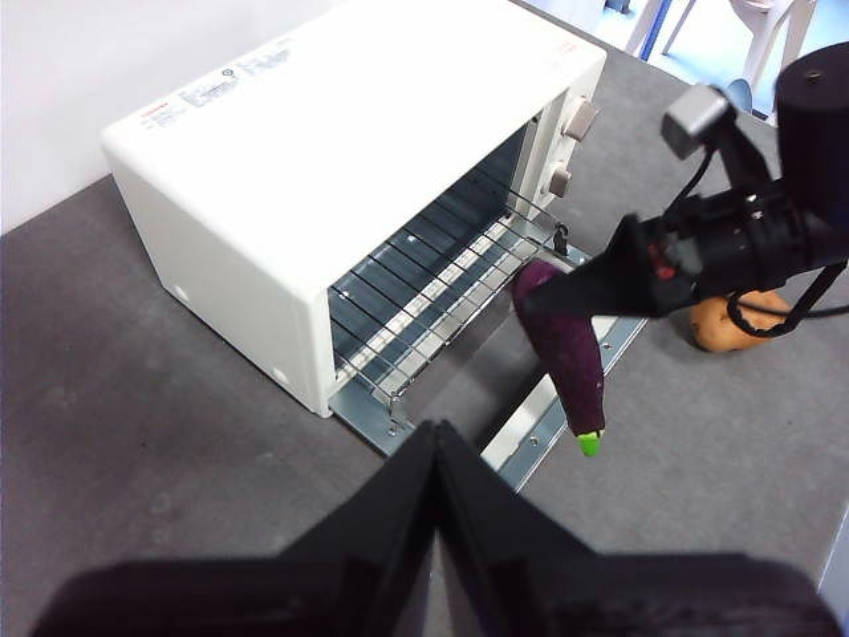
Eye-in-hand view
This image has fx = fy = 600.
Q: What left/right and up/down correction puts the oven seen at (357, 173) dead ahead of the jaws? I need it in cm.
A: 5.3 left, 2.1 up
Q: Is the eggplant seen at (564, 347) beyond where the jaws end up after a 48 centimeters advance along their pointing direction?
A: no
Q: At what distance from the camera does the oven seen at (357, 173) appear? I need it in cm. Leave out the unit.
A: 40.7
Q: Should the end effector go left or right so it's aligned with the eggplant seen at (564, 347)?
A: right
